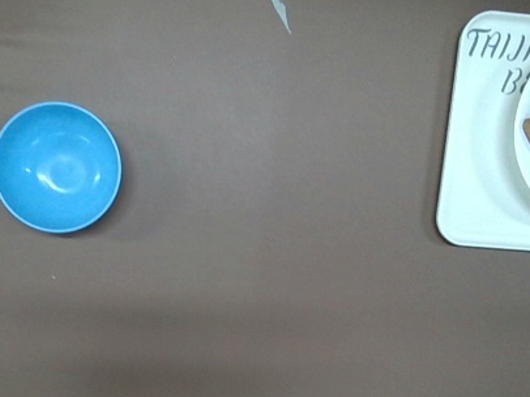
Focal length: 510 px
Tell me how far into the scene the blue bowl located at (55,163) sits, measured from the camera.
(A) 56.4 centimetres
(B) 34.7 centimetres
A
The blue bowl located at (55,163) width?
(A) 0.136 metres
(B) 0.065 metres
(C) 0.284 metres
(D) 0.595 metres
A
